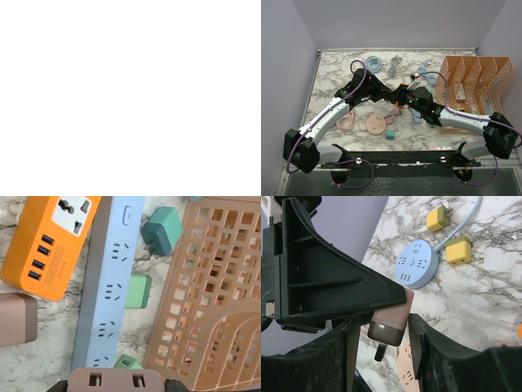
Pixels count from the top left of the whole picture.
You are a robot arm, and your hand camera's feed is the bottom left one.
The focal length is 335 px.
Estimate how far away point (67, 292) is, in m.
0.347
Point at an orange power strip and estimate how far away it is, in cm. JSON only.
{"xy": [61, 220], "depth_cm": 27.8}
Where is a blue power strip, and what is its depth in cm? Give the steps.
Position in the image: (112, 279)
Edge pixels: (88, 260), (132, 268)
Apparent size = sqrt((132 - 88)^2 + (268 - 260)^2) = 45 px
Real size ≈ 4.8 cm
Depth = focal length * real size / apparent size = 335 * 4.8 / 45 = 35.7 cm
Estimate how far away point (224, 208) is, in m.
0.424
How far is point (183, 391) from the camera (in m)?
0.124
